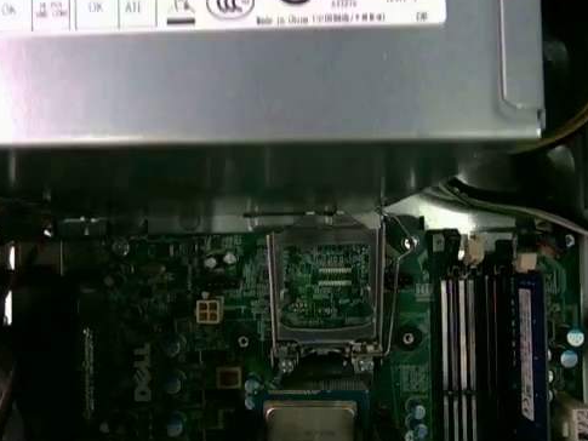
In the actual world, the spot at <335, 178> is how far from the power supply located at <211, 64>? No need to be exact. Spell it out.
five centimetres
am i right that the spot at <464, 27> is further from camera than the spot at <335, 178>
no
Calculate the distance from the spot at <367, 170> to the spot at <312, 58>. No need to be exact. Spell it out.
three centimetres
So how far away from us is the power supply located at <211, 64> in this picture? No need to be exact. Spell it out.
eight centimetres
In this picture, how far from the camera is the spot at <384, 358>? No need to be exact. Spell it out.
twenty-two centimetres
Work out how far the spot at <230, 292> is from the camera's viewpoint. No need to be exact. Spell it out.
twenty-two centimetres
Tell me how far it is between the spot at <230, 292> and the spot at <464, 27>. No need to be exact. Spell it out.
sixteen centimetres
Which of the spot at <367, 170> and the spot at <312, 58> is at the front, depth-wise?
the spot at <312, 58>
